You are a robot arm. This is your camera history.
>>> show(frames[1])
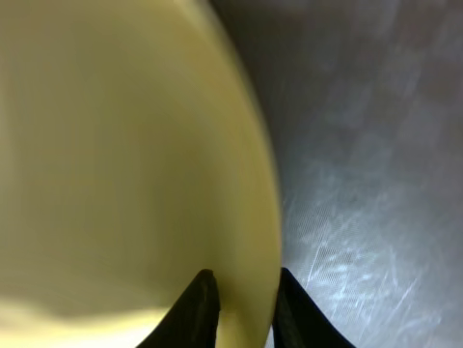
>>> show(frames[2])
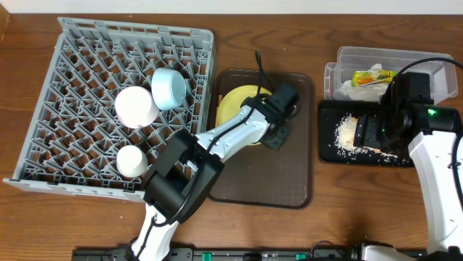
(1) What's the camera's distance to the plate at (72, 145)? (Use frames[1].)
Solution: The camera is 8.6 cm from the plate at (72, 145).
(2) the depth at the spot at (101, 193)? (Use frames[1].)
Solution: Maybe 8.8 cm.
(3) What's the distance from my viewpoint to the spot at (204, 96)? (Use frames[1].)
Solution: Maybe 8.3 cm.
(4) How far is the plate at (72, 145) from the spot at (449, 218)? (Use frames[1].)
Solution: I get 11.6 cm.
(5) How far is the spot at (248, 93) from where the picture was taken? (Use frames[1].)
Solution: The camera is 8.4 cm from the spot at (248, 93).
